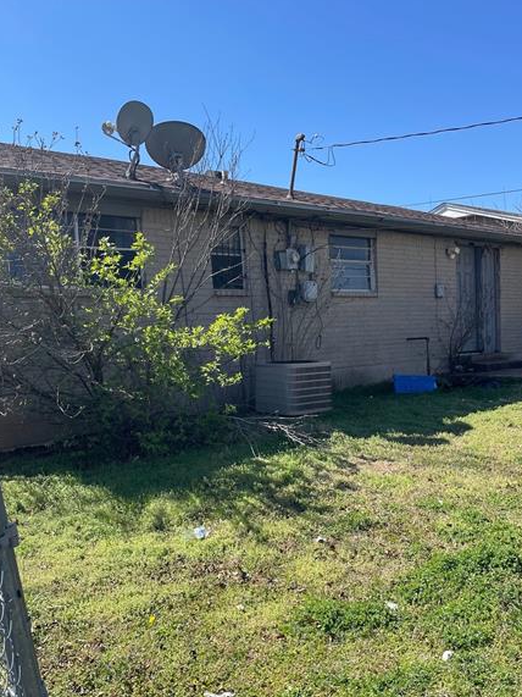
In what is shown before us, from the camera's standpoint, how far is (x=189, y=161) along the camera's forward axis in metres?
8.39

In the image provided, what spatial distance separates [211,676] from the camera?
99.3 inches

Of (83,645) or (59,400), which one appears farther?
(59,400)

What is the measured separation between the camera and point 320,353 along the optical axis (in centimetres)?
1049

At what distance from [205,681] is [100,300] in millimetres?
4337

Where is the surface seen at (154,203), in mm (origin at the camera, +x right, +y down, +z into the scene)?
(-1485, -2020, 8348)

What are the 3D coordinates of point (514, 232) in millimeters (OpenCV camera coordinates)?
(5938, -2708, 13546)

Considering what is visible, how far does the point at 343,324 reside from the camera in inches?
427

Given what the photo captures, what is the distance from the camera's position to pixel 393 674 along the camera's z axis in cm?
245

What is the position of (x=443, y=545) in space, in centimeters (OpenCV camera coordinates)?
(122, 132, 376)

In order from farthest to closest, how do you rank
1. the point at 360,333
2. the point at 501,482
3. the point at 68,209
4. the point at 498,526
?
the point at 360,333, the point at 68,209, the point at 501,482, the point at 498,526

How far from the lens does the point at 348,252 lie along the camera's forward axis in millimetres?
11188

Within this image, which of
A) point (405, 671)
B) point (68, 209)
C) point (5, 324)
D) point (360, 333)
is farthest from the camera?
point (360, 333)

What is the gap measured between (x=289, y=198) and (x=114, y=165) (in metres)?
3.02

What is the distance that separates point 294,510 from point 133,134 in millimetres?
6244

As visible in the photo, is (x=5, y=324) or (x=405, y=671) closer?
(x=405, y=671)

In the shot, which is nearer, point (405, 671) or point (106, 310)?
point (405, 671)

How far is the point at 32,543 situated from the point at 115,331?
2559 mm

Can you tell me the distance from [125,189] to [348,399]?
480 cm

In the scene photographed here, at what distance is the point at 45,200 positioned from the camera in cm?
578

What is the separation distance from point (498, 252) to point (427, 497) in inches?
448

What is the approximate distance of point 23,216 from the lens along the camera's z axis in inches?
234

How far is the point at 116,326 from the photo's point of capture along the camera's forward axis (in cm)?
611
